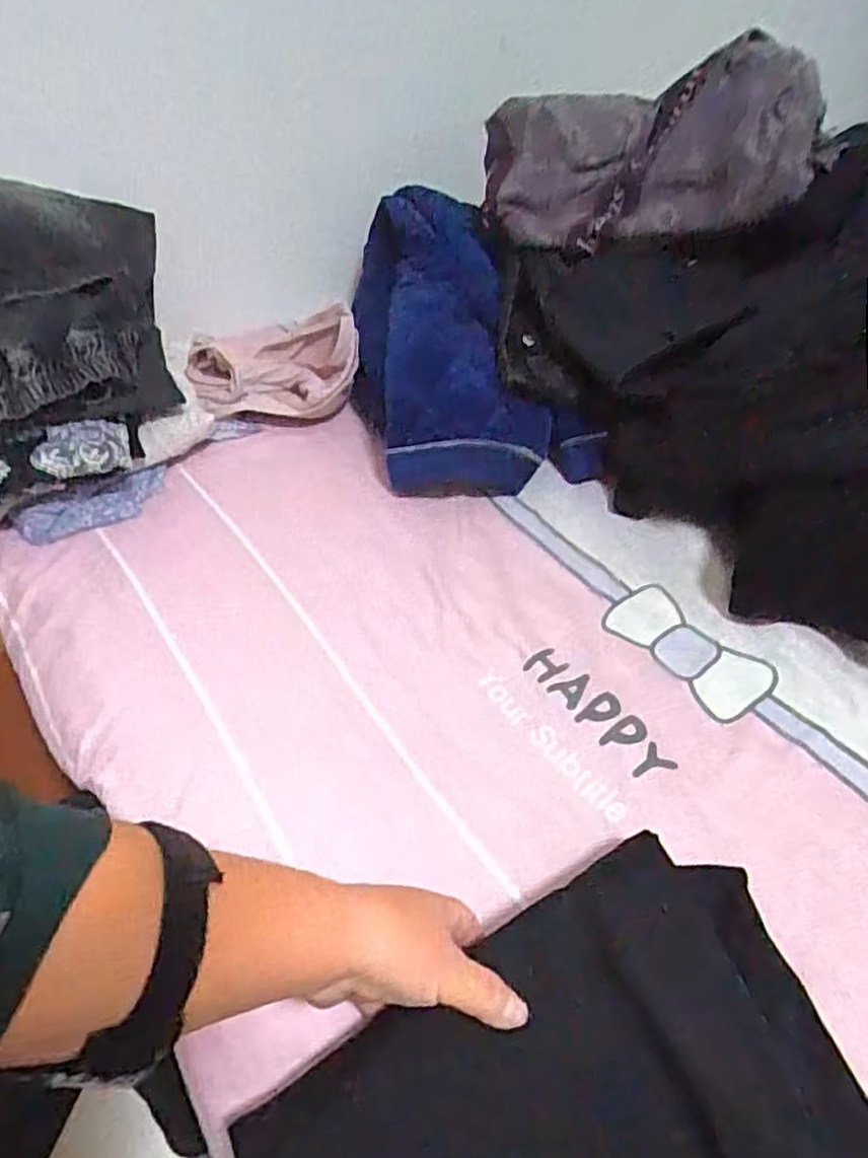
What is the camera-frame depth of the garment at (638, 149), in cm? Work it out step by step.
Edge pixels: (482, 205), (826, 108)
True span parallel to the image plane ≈ 36.9 cm
Span in the image = √((826 - 482)² + (205 - 108)²) = 357 px
Focal length ≈ 740 px
Depth = focal length × true span / span in the image = 740 × 36.9 / 357 = 76.5 cm
